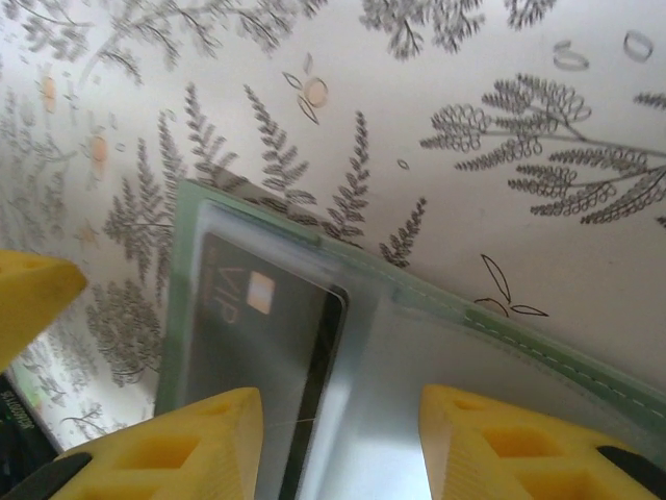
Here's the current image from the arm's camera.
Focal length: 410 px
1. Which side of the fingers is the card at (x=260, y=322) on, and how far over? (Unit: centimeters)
left: 2.4 cm
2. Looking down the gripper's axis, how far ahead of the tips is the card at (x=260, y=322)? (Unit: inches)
about 1.4 in
